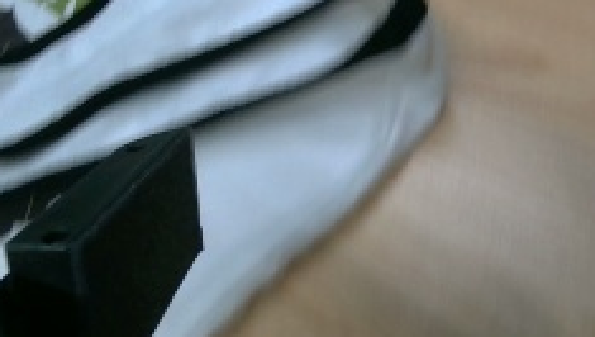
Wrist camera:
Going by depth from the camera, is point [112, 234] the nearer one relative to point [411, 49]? yes
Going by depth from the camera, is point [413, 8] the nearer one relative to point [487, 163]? no
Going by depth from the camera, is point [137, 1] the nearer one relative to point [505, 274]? no
